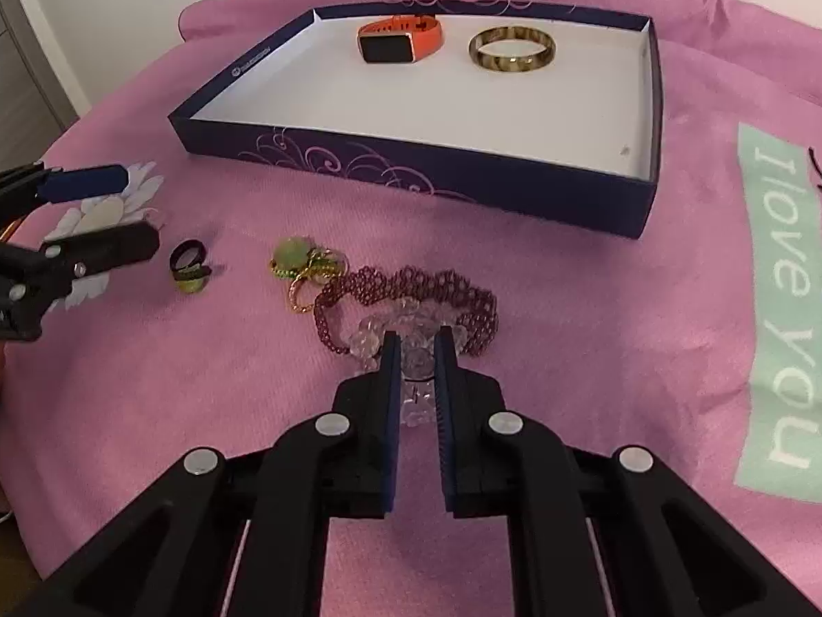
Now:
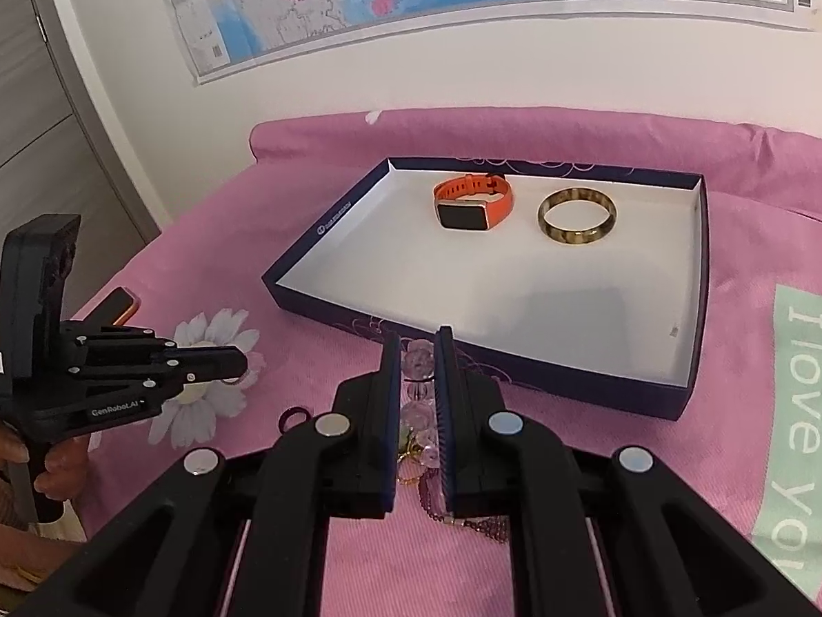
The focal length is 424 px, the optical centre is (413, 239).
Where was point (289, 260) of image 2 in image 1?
[199, 100]
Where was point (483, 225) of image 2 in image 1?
[408, 57]
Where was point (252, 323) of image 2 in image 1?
[158, 171]
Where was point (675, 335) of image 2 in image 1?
[627, 154]
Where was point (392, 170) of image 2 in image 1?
[316, 20]
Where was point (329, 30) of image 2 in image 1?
out of view
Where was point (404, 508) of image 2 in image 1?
[301, 341]
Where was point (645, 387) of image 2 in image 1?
[597, 185]
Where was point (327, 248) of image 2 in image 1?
[243, 91]
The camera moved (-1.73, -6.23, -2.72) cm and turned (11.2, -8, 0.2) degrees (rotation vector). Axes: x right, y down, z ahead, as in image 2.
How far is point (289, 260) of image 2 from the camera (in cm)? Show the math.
Same point in image 1: (199, 100)
Lens distortion: too large to triangulate
Estimated depth ≈ 33.4 cm
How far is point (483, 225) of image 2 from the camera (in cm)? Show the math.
Same point in image 1: (408, 57)
Lens distortion: too large to triangulate
Estimated depth ≈ 33.1 cm
